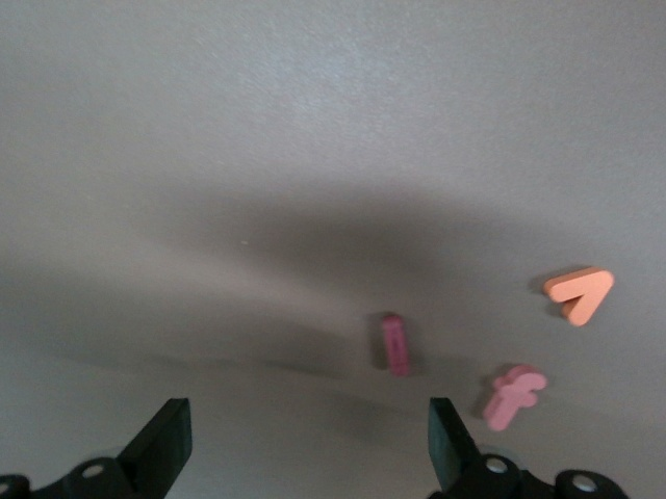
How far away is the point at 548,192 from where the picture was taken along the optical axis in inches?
6.50

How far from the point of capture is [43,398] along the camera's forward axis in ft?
0.652

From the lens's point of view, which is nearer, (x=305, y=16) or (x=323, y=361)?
(x=305, y=16)

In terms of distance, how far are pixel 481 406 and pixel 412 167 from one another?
4.62 inches

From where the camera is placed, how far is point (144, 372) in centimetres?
19.3

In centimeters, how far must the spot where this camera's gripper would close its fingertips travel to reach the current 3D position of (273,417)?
4.2

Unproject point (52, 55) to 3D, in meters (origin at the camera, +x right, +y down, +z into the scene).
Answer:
(-0.113, -0.079, 0.159)

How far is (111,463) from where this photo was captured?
0.107 m

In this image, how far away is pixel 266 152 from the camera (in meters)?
0.165

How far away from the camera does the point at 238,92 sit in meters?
0.160

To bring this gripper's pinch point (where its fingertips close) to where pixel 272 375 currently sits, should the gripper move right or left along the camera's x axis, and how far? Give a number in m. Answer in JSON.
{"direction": "left", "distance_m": 0.020}

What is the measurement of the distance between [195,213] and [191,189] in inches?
0.40

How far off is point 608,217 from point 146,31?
20.1 centimetres

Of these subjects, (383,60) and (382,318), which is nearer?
(383,60)

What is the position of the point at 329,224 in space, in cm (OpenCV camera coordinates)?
(-0.3, -1.3, 17.2)

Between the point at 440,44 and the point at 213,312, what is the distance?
14.7 centimetres

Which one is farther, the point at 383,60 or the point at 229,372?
the point at 229,372

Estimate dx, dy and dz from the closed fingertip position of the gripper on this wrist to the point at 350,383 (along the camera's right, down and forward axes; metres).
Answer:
(0.017, -0.001, 0.026)

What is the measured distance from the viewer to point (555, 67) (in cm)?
15.3

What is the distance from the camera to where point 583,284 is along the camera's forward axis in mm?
167

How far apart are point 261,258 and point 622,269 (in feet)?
0.511

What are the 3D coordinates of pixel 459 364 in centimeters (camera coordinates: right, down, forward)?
(5.7, 5.1, 18.6)

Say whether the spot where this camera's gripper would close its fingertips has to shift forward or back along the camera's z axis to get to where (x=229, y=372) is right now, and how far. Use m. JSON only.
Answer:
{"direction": "forward", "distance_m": 0.027}

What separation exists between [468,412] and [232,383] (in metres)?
0.114

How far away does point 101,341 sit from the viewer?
0.190 m
